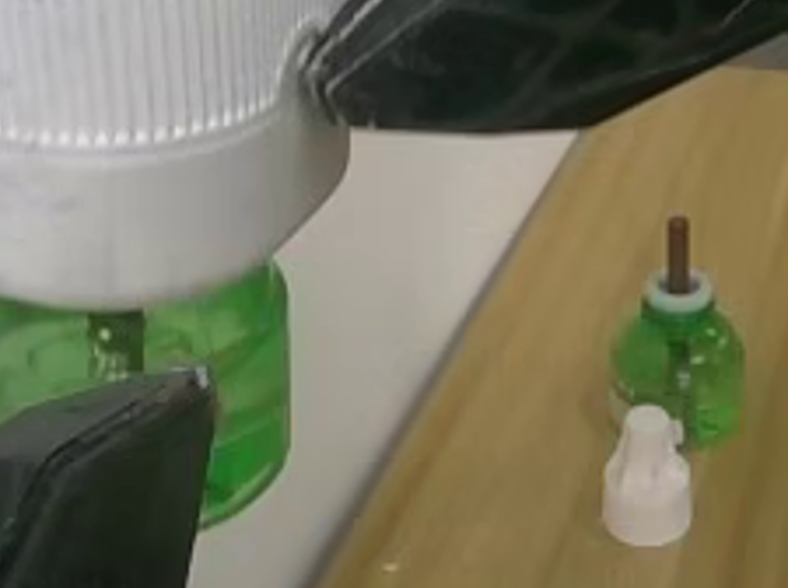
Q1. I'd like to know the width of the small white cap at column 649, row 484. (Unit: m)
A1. ~0.026 meters

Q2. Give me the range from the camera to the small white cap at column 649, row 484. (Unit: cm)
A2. ~40.1 centimeters

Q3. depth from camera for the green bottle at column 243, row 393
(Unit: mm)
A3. ~166 millimeters

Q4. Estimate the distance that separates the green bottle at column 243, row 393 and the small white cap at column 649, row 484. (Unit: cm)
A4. ~24.7 centimeters

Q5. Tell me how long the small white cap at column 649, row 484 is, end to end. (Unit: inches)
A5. ~1.7 inches

